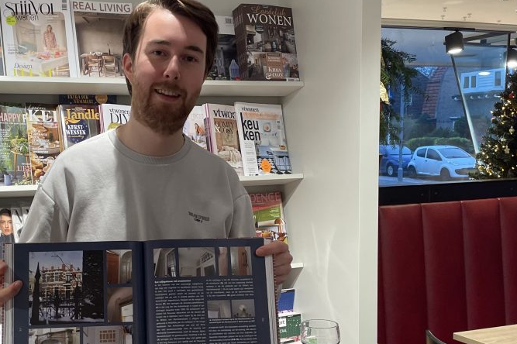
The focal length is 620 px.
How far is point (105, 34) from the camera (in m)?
2.572
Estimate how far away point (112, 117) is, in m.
2.607
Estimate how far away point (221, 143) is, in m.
2.779
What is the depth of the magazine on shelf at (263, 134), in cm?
287.5
